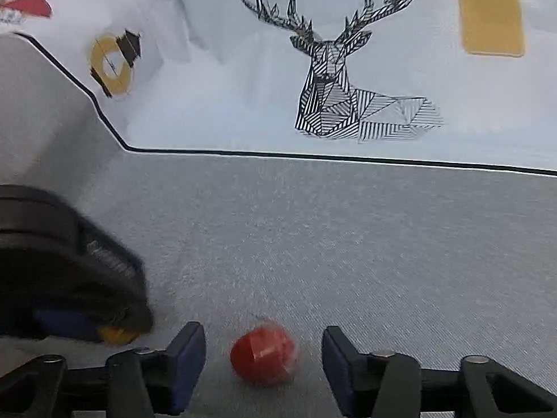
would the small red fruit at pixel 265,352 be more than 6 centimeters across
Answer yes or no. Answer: No
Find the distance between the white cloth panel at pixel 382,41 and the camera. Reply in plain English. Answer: 35.0 centimeters.
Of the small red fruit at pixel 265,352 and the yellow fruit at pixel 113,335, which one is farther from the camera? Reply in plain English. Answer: It would be the yellow fruit.
